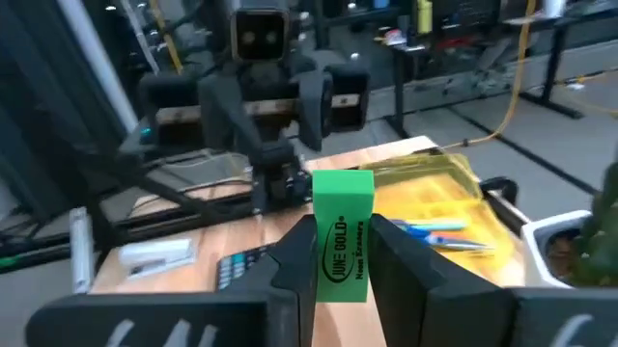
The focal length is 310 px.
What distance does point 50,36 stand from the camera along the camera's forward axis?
2434mm

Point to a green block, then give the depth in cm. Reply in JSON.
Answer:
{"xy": [343, 236], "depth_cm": 10.1}

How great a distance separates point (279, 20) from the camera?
0.249 metres

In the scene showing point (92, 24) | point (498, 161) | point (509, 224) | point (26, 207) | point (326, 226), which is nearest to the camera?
point (326, 226)

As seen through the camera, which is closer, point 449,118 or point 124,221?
point 124,221

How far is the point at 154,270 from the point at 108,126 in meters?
2.886

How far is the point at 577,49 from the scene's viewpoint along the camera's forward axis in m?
3.674

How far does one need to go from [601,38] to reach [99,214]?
499.1 centimetres

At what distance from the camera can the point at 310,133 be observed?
0.219 metres

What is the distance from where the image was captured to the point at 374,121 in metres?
3.157

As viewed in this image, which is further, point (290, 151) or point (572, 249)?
point (290, 151)

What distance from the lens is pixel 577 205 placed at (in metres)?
1.723

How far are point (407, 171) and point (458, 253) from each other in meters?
0.229

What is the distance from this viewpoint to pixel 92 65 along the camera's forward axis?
277.0 cm

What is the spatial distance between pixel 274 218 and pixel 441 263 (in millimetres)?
580

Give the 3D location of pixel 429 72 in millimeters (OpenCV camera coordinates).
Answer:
(1306, -1154, 3577)

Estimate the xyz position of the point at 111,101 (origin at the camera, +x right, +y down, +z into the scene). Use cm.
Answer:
(-192.1, -67.7, 292.9)

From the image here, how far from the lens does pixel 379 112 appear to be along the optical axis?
3.312 m
